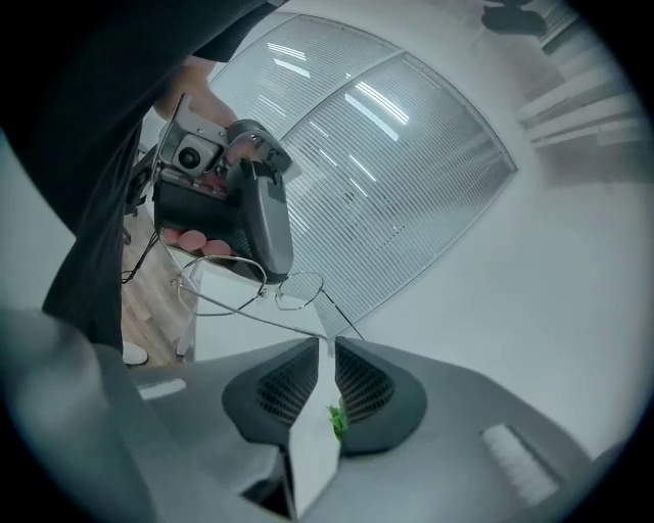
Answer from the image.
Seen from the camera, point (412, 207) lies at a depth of 674 millimeters.
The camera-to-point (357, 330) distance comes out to 797 millimeters.
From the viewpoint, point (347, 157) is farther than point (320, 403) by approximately 231 millimeters.
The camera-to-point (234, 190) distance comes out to 125 millimeters.
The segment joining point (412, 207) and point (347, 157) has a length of 386 millimeters.
